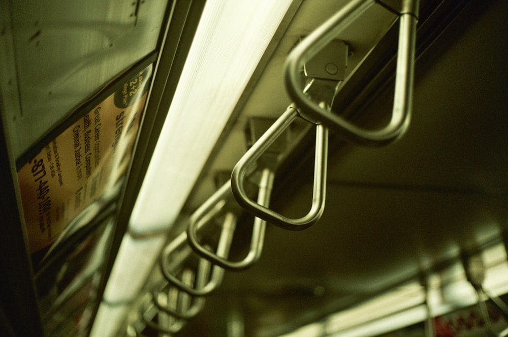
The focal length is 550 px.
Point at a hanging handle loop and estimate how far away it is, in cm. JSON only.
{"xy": [259, 151], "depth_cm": 87.1}
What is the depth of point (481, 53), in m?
0.994
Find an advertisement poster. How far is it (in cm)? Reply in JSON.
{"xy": [82, 161], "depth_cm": 108.4}
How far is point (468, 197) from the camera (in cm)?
138.8
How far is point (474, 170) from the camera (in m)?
1.278
